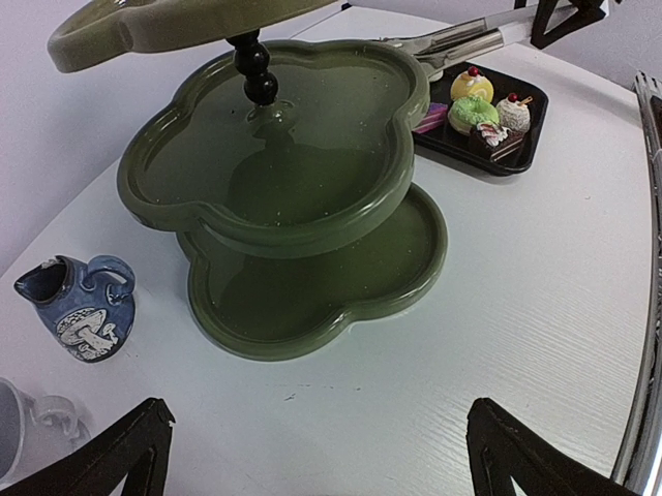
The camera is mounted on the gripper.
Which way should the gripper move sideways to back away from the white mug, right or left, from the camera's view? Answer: right
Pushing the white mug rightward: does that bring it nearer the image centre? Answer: yes
